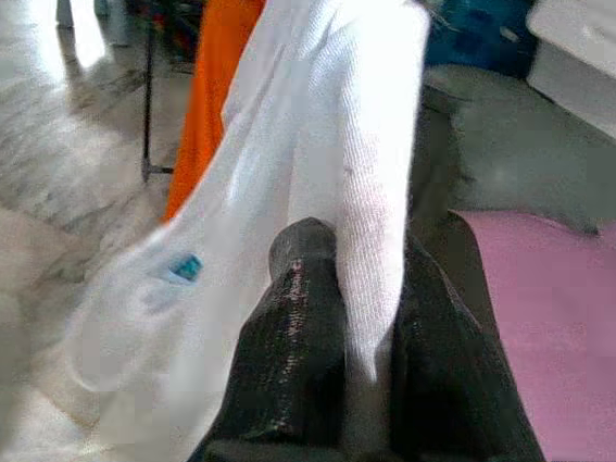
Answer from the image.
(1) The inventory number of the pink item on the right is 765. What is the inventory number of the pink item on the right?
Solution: 765
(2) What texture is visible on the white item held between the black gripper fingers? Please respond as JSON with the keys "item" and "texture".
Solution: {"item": "white item held by the gripper", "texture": "finely ribbed"}
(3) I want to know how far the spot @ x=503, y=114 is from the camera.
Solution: 871 mm.
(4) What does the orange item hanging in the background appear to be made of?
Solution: The orange item appears to be made of fabric.
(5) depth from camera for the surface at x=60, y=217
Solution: 1127 mm.
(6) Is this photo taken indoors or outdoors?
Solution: Indoors
